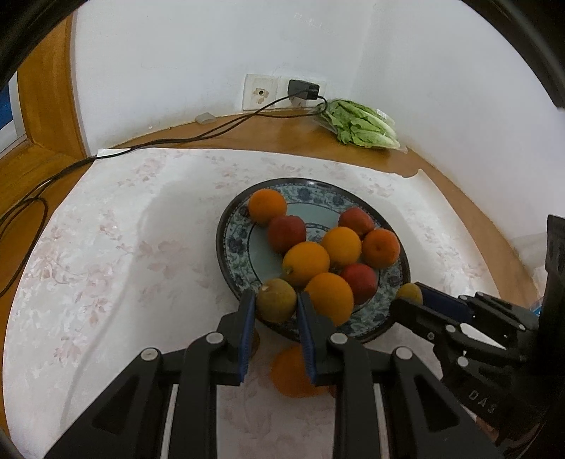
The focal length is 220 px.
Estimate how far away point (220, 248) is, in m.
0.154
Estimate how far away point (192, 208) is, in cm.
20.3
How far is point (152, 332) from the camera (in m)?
0.123
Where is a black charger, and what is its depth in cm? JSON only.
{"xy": [305, 90], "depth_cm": 38.2}
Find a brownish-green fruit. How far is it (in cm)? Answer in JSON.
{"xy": [276, 299], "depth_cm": 11.3}
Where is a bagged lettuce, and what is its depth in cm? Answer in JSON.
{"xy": [360, 123], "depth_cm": 38.6}
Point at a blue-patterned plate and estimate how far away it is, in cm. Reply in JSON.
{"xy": [232, 243], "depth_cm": 16.9}
